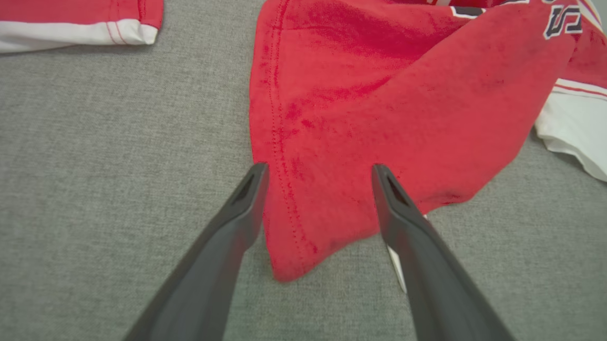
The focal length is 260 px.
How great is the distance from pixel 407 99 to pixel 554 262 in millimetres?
132

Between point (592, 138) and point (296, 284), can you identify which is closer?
point (296, 284)

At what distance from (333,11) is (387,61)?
0.052 meters

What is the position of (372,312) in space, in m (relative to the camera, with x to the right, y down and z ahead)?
(0.033, 0.067, 0.122)

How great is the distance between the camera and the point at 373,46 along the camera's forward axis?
18.1 cm

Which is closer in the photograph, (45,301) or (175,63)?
(45,301)

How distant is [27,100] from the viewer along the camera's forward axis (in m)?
0.131

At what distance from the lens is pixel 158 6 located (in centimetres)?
17.2

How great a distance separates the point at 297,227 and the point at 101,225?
8.8 centimetres

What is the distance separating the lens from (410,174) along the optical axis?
5.56 inches

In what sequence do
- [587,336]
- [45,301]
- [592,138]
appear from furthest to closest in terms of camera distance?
[592,138], [587,336], [45,301]

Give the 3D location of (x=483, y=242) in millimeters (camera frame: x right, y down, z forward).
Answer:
(102, 41, 141)

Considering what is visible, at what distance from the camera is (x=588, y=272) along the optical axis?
0.145 m

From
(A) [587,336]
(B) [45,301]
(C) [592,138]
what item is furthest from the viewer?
(C) [592,138]

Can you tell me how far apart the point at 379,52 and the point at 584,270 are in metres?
0.193

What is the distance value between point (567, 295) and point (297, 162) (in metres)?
0.175

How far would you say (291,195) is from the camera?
0.130 metres

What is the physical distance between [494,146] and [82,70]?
0.825 ft

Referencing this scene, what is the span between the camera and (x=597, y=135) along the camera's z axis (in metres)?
0.173

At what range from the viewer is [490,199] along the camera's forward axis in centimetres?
15.1

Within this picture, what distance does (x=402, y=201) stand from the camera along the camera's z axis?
0.278 feet

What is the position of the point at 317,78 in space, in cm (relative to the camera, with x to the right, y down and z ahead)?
(0.9, -6.0, 16.2)

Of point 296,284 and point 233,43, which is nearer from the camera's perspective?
point 296,284
